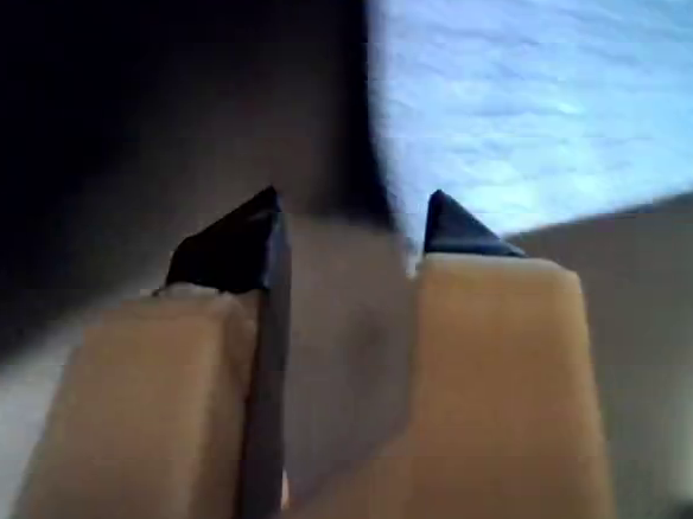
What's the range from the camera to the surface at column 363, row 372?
27.6 cm
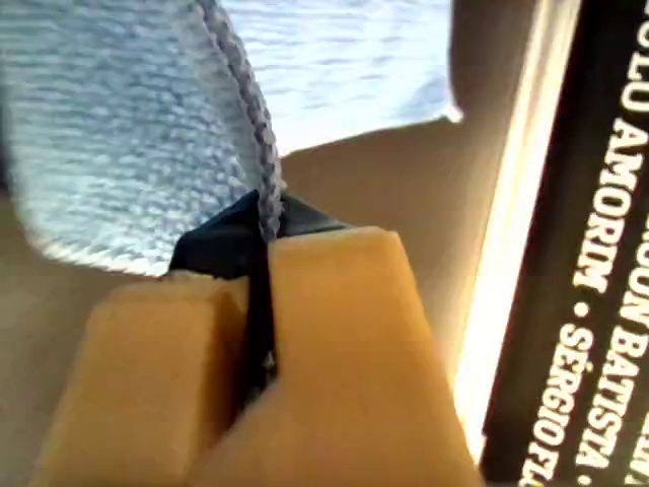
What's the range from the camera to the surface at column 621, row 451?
47.5 cm
